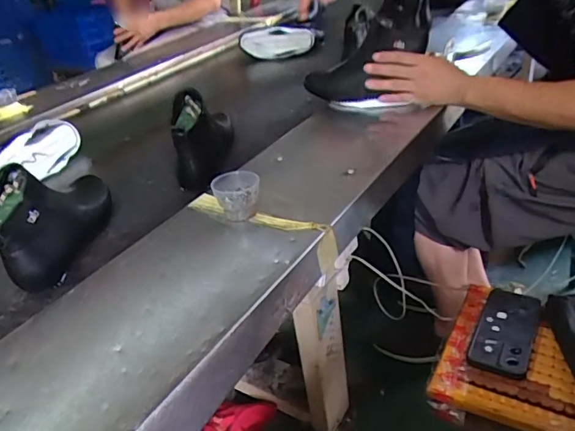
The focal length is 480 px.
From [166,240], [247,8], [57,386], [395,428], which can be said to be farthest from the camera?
[247,8]

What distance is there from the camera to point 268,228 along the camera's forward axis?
0.632 meters

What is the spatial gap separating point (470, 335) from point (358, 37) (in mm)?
833

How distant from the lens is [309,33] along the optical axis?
1532 millimetres

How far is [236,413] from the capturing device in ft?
3.835

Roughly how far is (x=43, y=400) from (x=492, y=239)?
86.1 cm

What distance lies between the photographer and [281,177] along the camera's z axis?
2.710 feet

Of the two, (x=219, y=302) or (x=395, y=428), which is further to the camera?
(x=395, y=428)

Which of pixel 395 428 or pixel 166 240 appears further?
pixel 395 428

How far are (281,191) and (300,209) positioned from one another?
45 millimetres

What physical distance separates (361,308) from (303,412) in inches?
20.13

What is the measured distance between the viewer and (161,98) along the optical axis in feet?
4.458

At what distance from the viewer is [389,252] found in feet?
3.523

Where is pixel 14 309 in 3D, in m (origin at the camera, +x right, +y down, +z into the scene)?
(-0.353, 0.121, 0.626)

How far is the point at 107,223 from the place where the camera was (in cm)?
76.4

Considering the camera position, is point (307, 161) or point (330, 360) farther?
point (330, 360)

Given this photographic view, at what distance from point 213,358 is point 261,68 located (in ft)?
4.585

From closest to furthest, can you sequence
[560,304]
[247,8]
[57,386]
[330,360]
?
1. [57,386]
2. [560,304]
3. [330,360]
4. [247,8]

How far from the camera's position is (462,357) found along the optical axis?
71.9 cm

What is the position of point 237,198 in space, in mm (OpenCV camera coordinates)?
(-65, -23, 636)

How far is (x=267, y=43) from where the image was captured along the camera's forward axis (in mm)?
1608

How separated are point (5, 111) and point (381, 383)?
1.179 meters

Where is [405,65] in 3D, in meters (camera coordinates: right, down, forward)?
(0.225, -0.285, 0.921)
